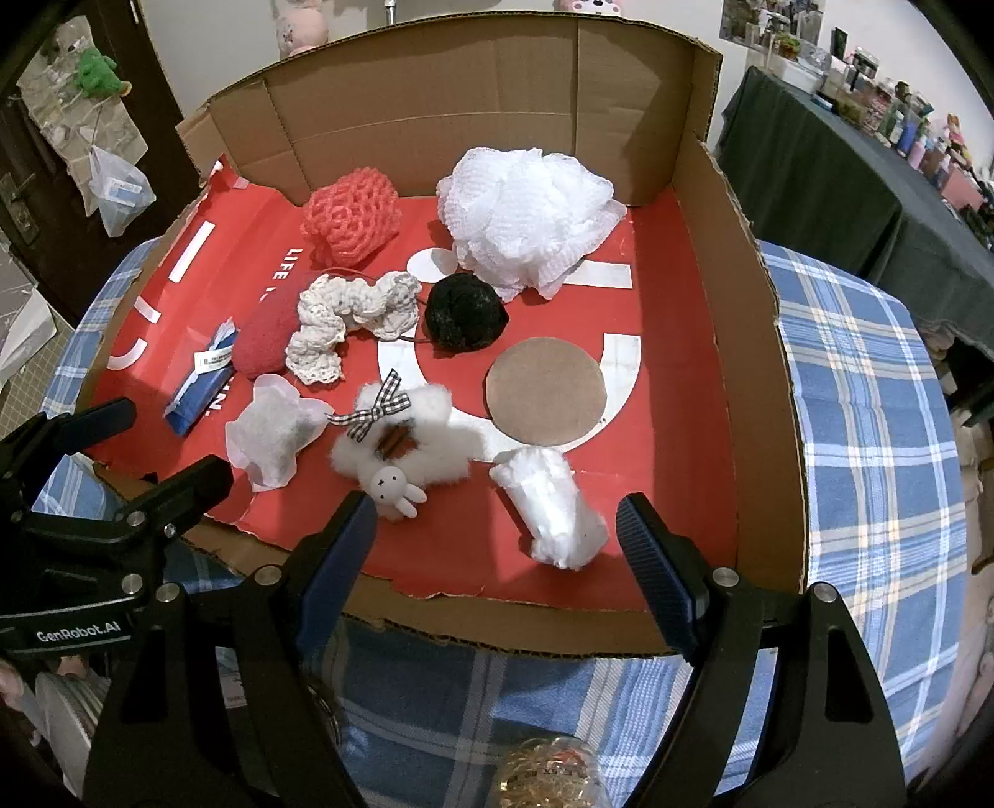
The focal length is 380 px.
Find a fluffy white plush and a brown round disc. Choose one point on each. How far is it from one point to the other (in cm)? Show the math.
Fluffy white plush: pixel (443, 452), depth ≈ 15.9 cm
Brown round disc: pixel (547, 396), depth ≈ 17.1 cm
Gap in the image plane ≈ 5.1 cm
Depth gap = 17.1 - 15.9 = 1.2 cm
Straight-line distance = √(gap in the image plane² + depth gap²) = √(5.1² + 1.2²) = 5.2 cm
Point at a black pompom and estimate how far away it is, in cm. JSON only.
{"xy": [464, 312], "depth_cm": 16.9}
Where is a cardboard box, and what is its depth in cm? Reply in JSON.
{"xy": [615, 94], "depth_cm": 16.8}
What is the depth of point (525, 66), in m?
0.163
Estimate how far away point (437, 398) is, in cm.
17.0
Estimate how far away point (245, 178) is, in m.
0.245
